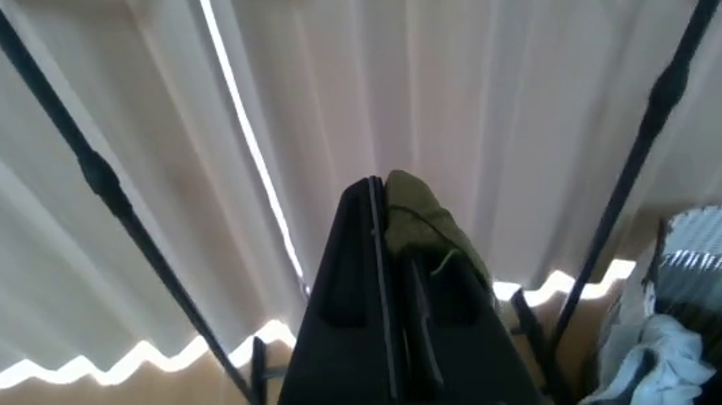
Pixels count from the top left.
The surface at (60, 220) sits 79.5 cm from the camera.
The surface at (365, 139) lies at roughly 76.9 cm from the camera.
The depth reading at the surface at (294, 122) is 75.2 cm.
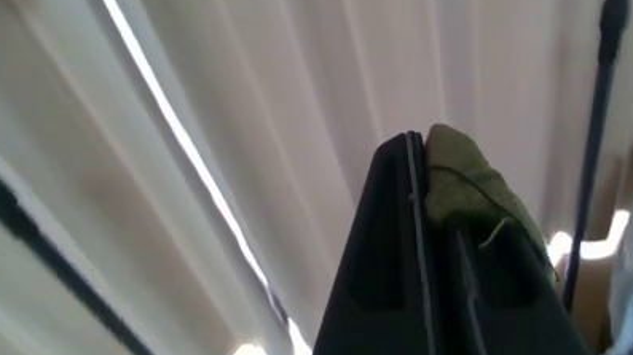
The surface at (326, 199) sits 94.9 cm from the camera.
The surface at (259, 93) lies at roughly 81.1 cm from the camera.
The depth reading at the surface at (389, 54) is 79.2 cm.
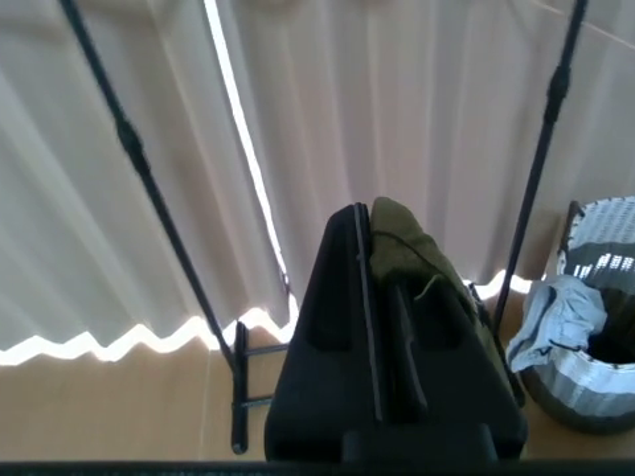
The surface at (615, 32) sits 82.8 cm from the camera.
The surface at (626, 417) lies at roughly 92.8 cm from the camera.
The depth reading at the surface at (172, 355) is 137.7 cm.
